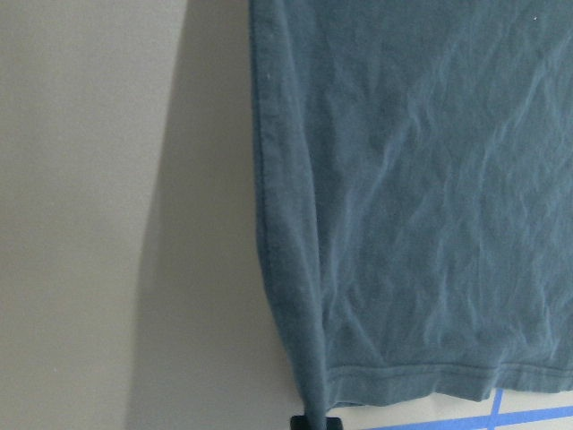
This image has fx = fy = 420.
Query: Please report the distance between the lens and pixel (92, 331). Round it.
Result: 16 cm
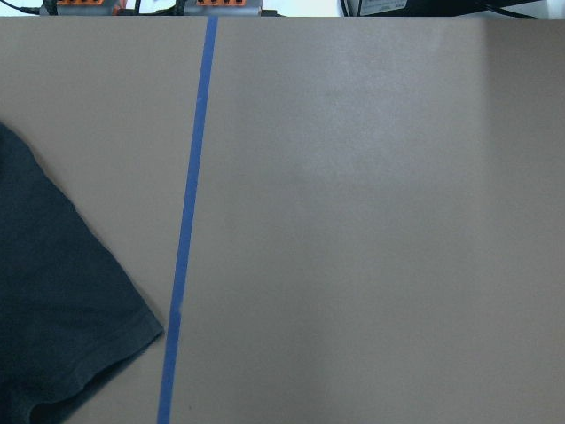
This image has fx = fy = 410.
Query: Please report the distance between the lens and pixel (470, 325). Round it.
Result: 32 cm
